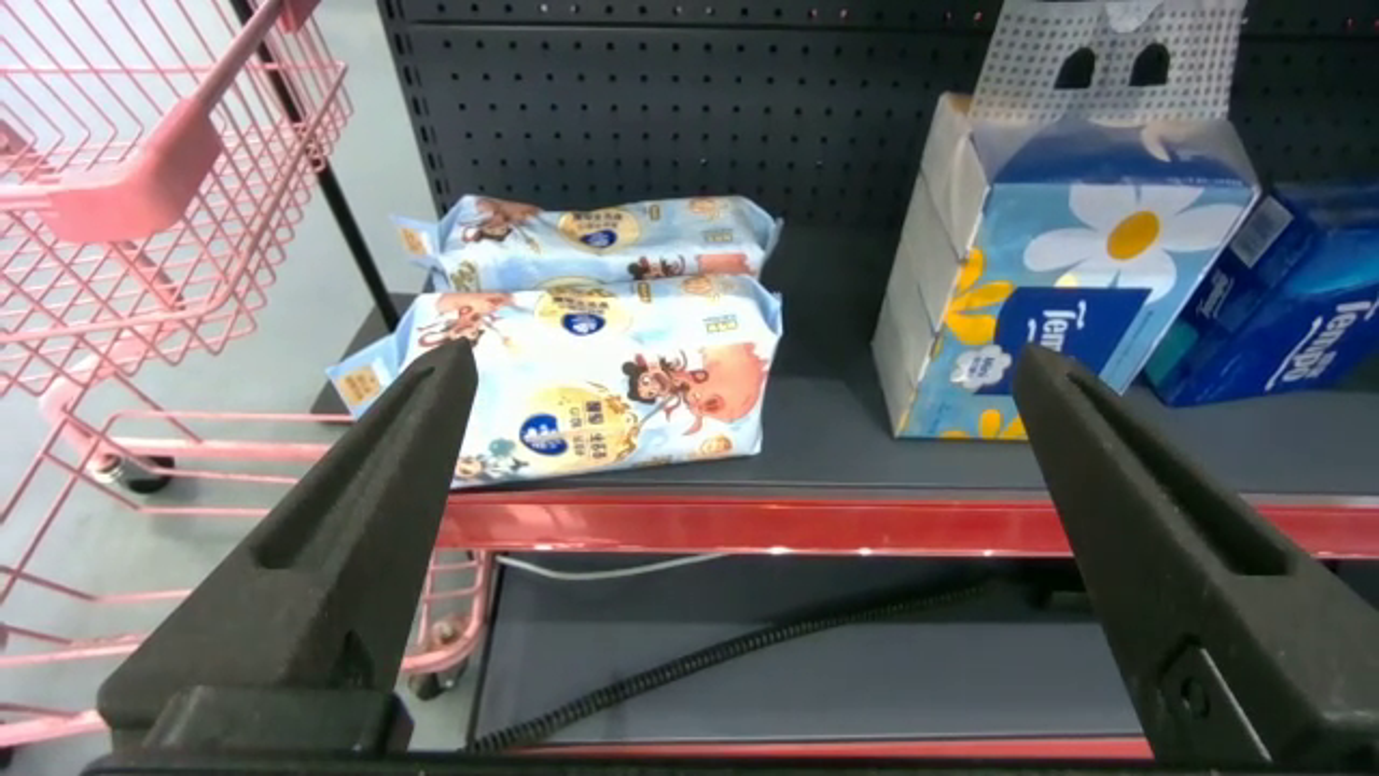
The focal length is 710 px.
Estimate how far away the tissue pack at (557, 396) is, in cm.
43.8
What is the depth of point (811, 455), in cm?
47.8
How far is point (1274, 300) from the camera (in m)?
0.446
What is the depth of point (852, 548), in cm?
47.1
